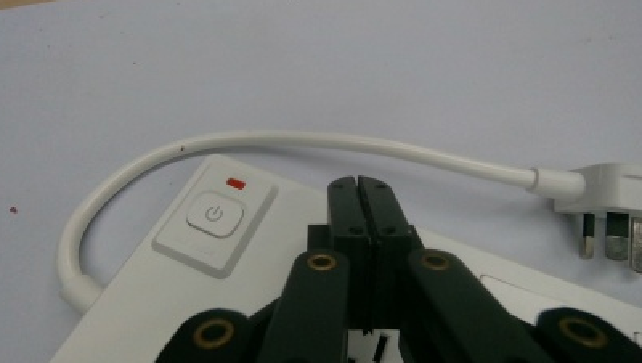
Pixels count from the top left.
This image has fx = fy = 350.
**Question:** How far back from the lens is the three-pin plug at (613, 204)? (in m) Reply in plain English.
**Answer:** The range from the camera to the three-pin plug at (613, 204) is 0.12 m.

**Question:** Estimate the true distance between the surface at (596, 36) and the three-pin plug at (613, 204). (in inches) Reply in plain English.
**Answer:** Going straight from the surface at (596, 36) to the three-pin plug at (613, 204) covers 7 in.

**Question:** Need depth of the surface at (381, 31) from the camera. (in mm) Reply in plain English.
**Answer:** From the lens, the surface at (381, 31) is about 225 mm away.

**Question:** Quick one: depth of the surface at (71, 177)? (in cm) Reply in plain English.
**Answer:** The surface at (71, 177) has a depth from the camera of 16 cm.

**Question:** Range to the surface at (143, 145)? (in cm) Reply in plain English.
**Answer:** The surface at (143, 145) sits 17 cm from the camera.

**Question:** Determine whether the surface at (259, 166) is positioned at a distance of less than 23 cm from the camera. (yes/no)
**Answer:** yes

